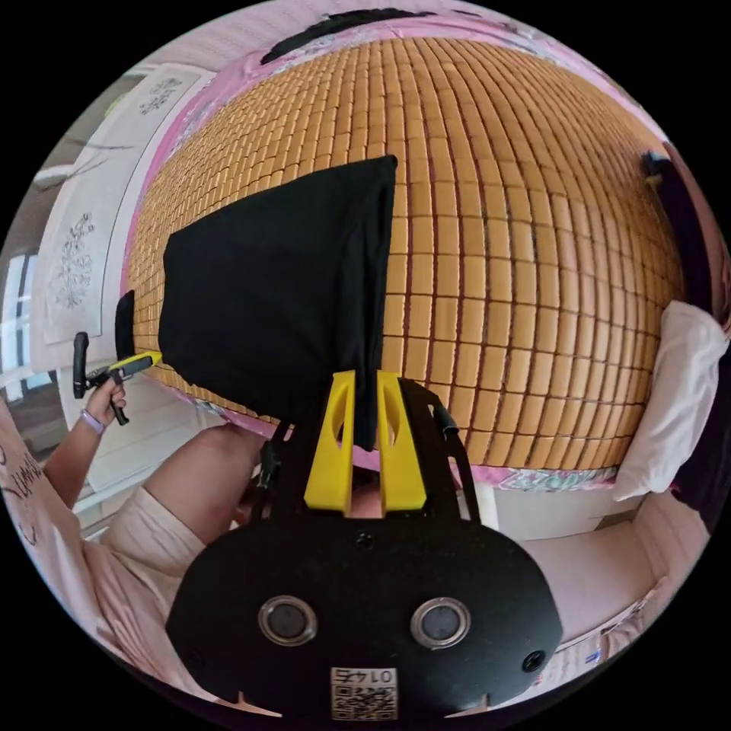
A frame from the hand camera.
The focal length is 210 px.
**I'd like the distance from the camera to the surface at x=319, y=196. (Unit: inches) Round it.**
Close to 8in.

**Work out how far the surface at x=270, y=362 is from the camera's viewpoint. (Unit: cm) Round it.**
26cm.

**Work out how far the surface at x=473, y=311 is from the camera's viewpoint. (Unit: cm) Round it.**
Roughly 17cm.

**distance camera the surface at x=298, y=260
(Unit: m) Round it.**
The depth is 0.22m.

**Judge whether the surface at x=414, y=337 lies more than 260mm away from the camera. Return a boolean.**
false

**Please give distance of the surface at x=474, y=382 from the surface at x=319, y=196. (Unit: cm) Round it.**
About 26cm.

